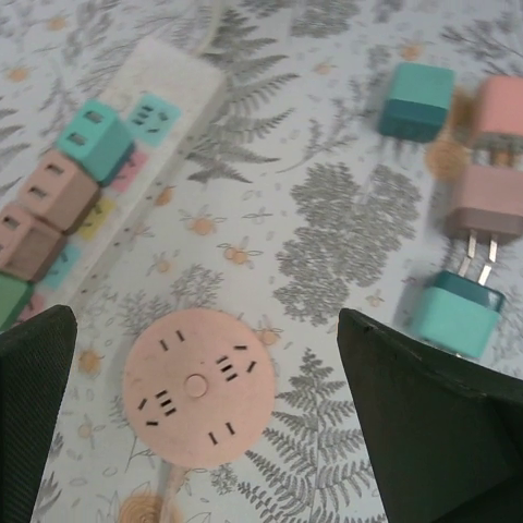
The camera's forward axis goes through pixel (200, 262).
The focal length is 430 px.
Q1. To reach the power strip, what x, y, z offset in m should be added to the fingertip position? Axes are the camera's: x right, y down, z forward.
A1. -0.034, -0.165, 0.174

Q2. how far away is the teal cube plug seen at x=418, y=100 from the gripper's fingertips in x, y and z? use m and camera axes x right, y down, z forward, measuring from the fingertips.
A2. 0.148, -0.129, 0.140

